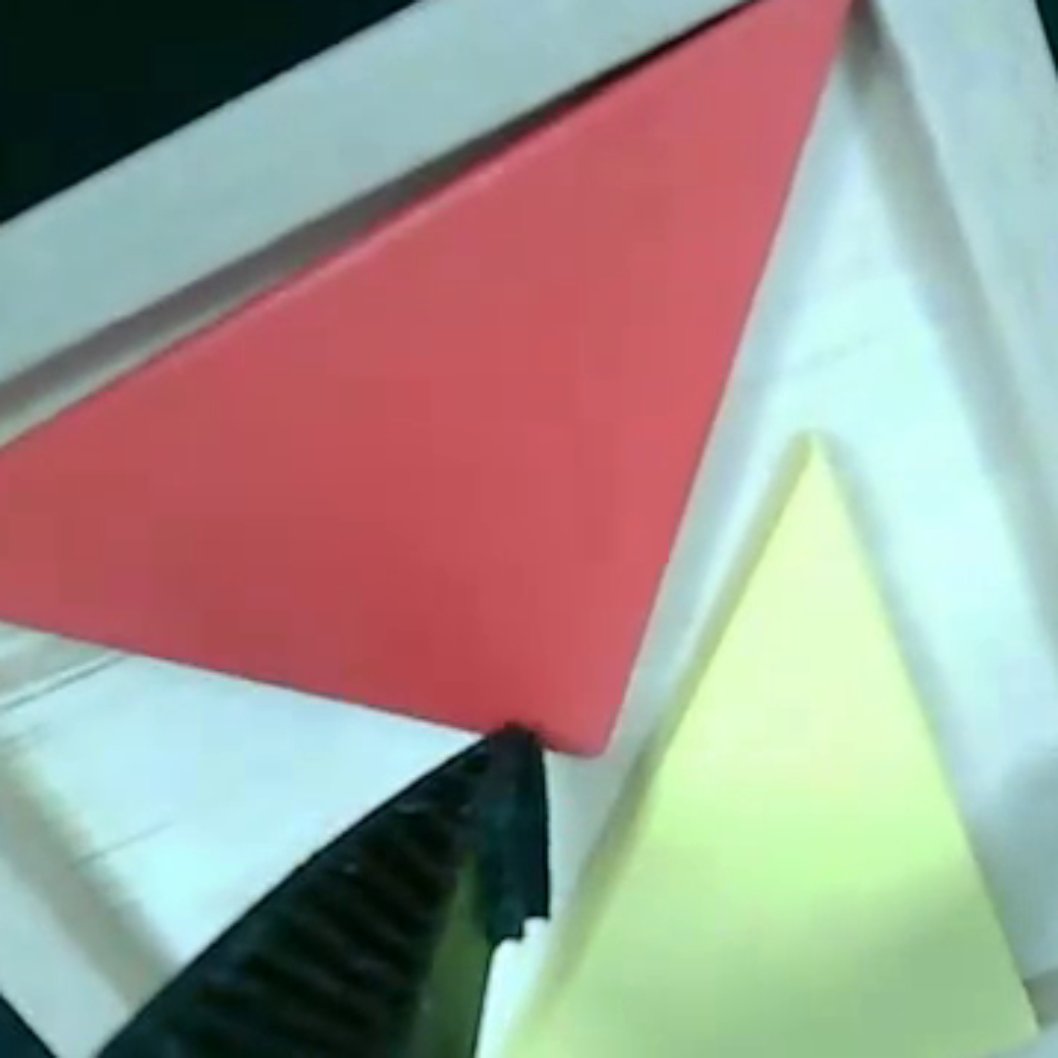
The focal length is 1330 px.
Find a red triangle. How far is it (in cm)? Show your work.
Position in the image: (396, 490)
Endpoints: (335, 258), (611, 721)
Size in the image = √((611 − 335)² + (721 − 258)²) = 539 px
True size ≈ 5.1 cm
Depth = focal length × true size ÷ size in the image = 1330 × 5.1 ÷ 539 = 12.6 cm
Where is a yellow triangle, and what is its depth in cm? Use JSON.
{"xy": [782, 950], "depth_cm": 14.5}
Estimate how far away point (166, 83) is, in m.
0.11
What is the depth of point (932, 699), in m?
0.14
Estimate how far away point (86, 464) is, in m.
0.12
